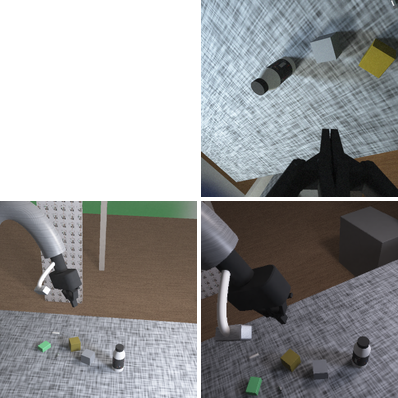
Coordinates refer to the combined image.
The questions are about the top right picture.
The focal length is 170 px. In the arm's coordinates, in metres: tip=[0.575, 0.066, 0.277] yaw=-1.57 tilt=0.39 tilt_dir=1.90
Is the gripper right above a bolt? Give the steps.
Bolt: at (394, 4)
Where the gripper would land: (366, 57)
Gap right in the image ~ 0.023 m
Gap up in the image ~ 0.072 m
Image right, in the arm's axes = (cos(yaw), sin(yaw)) = (cos(-1.57), sin(-1.57)) = (0.001, -1.000)
Image up, in the arm's axes = (-sin(yaw), cos(yaw)) = (1.000, 0.001)
Move = gap right * image right + gap up * image up = 0.023 * (0.001, -1.000) + 0.072 * (1.000, 0.001) = (0.072, -0.023) m
Target = tip + move = (0.575, 0.066) + (0.072, -0.023) = (0.647, 0.043) m
Distance to move = sqrt(0.072**2 + (-0.023)**2) = 0.076 m
Lined up (within 0.02 m)? 0.076 >= 0.02, so no
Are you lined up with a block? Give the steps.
Block: at (378, 58)
Where the gripper would land: (366, 57)
Gap right in the image ~ 0.019 m
Gap up in the image ~ 0.001 m
Image right, in the arm's axes = (cos(yaw), sin(yaw)) = (cos(-1.57), sin(-1.57)) = (0.001, -1.000)
Image up, in the arm's axes = (-sin(yaw), cos(yaw)) = (1.000, 0.001)
Move = gap right * image right + gap up * image up = 0.019 * (0.001, -1.000) + 0.001 * (1.000, 0.001) = (0.001, -0.019) m
Target = tip + move = (0.575, 0.066) + (0.001, -0.019) = (0.576, 0.047) m
Distance to move = sqrt(0.001**2 + (-0.019)**2) = 0.019 m
Lined up (within 0.02 m)? 0.019 < 0.02, so yes
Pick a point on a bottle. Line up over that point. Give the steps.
Bottle: at (273, 75)
Where the gripper would land: (366, 57)
Gap right in the image ~ -0.158 m
Gap up in the image ~ -0.050 m
Image right, in the arm's axes = (cos(yaw), sin(yaw)) = (cos(-1.57), sin(-1.57)) = (0.001, -1.000)
Image up, in the arm's axes = (-sin(yaw), cos(yaw)) = (1.000, 0.001)
Move = gap right * image right + gap up * image up = -0.158 * (0.001, -1.000) + (-0.050) * (1.000, 0.001) = (-0.050, 0.158) m
Target = tip + move = (0.575, 0.066) + (-0.050, 0.158) = (0.525, 0.224) m
Distance to move = sqrt((-0.050)**2 + 0.158**2) = 0.166 m
Already lined up (within 0.02 m)? 0.166 >= 0.02, so no
